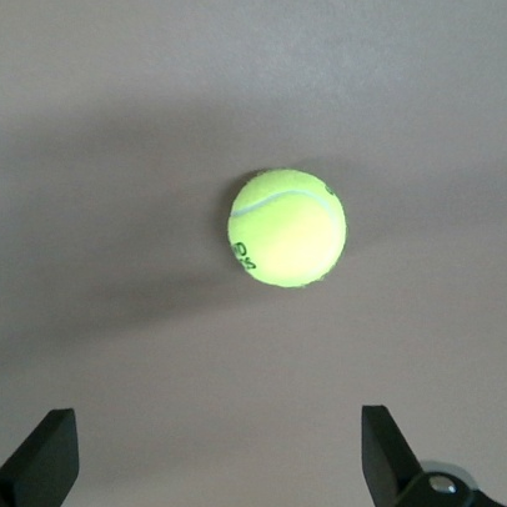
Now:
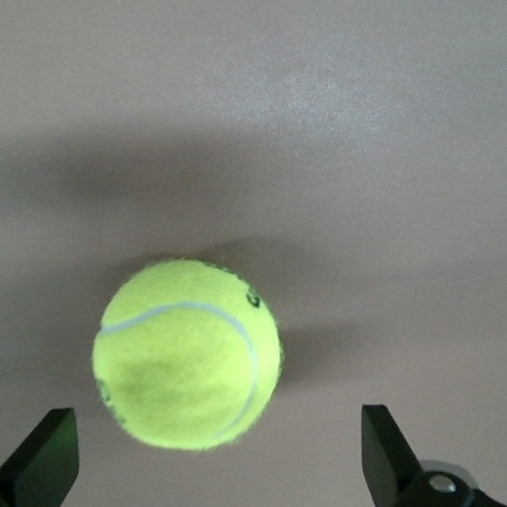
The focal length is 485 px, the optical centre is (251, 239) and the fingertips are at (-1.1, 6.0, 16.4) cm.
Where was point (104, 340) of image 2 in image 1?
[240, 217]
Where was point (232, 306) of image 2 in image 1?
[318, 193]
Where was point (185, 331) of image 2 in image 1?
[294, 206]
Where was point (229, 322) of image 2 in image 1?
[317, 202]
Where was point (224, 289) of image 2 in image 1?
[312, 183]
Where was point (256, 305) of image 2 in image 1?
[331, 193]
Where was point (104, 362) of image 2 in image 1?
[242, 230]
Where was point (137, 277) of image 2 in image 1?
[256, 180]
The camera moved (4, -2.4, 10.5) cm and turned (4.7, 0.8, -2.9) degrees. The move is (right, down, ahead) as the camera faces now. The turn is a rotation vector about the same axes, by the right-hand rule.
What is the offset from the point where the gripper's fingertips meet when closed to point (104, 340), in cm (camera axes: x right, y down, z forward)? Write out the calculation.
Match in image 1: (240, 217)
Lens distortion: small
Corrected for the turn = (240, 217) rotated by (-4.7, -0.8, 2.9) degrees = (233, 256)
Parallax in x = 233 − 104 = 129 px
Pixels from centre = 233 − 251 = -18 px
Depth = (focal length × move right − pixels from centre × move ahead) / parallax = (485 × 4 − (-18) × 10.5) / 129 = (1940 − (-189)) / 129 = 2129 / 129 = 16.5 cm
Right of the camera = (x − centre x) × depth / focal length = (104 − 251) × 16.5 / 485 = -5.0 cm
Down from the camera = (y − centre y) × depth / focal length = (340 − 239) × 16.5 / 485 = 3.4 cm
From the fingertips = (right, down, depth) − fingertips = (-5.0, 3.4, 16.5) − (-1.1, 6.0, 16.4) = (-3.9, -2.6, 0.1) cm
Is that point where the fingertips would close? no
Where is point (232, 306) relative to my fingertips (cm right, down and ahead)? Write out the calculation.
Match in image 1: (318, 193)
Lens distortion: small
Corrected for the turn = (318, 193) rotated by (-4.7, -0.8, 2.9) degrees = (312, 236)
Parallax in x = 312 − 232 = 80 px
Pixels from centre = 312 − 251 = 61 px
Depth = (focal length × move right − pixels from centre × move ahead) / parallax = (485 × 4 − 61 × 10.5) / 80 = (1940 − 640.5) / 80 = 1299.5 / 80 = 16.2 cm
Right of the camera = (x − centre x) × depth / focal length = (232 − 251) × 16.2 / 485 = -0.6 cm
Down from the camera = (y − centre y) × depth / focal length = (306 − 239) × 16.2 / 485 = 2.2 cm
From the fingertips = (right, down, depth) − fingertips = (-0.6, 2.2, 16.2) − (-1.1, 6.0, 16.4) = (0.5, -3.8, -0.2) cm
Is that point where the fingertips would close? no
